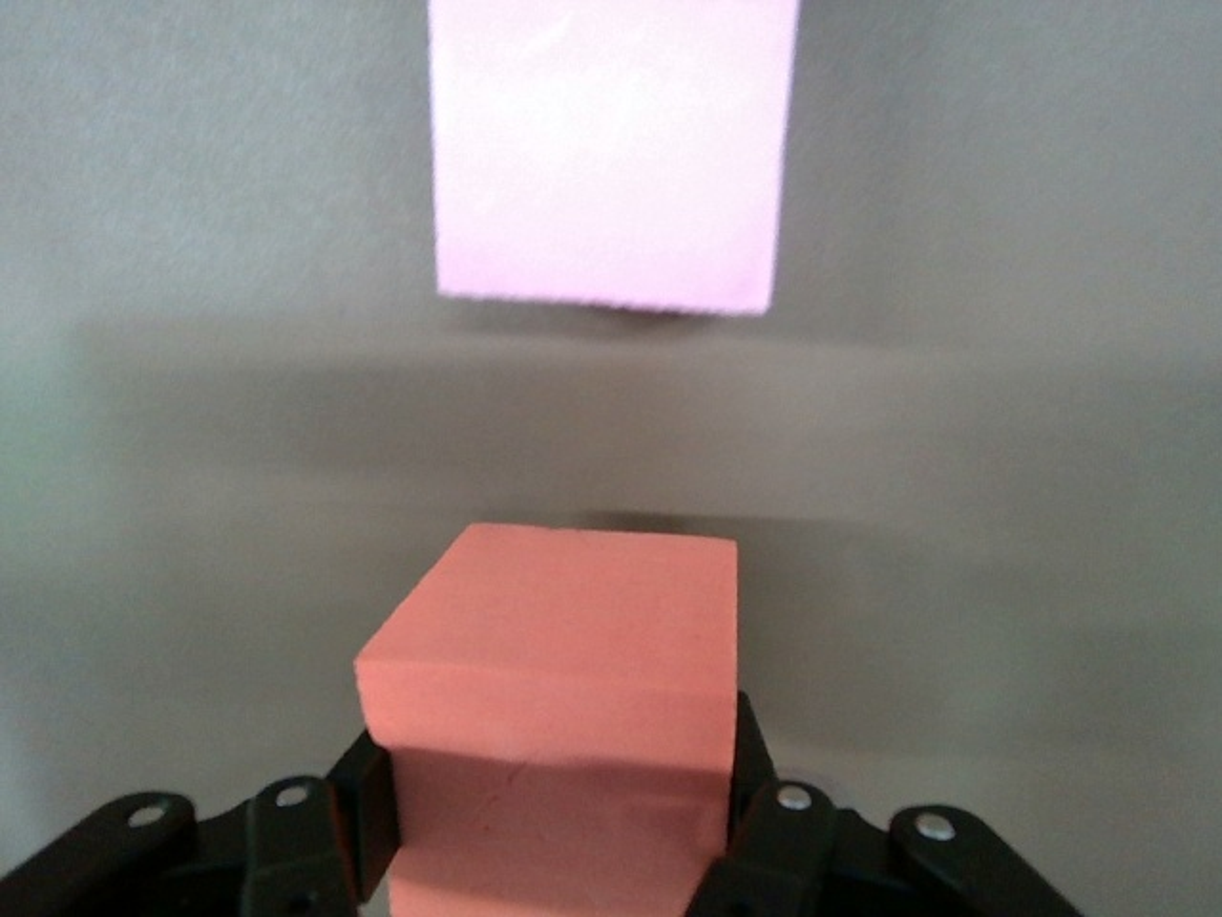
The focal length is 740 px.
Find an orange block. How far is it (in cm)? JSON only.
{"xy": [548, 686], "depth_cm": 12.0}
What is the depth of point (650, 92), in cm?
11.9
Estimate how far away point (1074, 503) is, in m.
0.193
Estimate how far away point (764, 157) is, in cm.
11.9
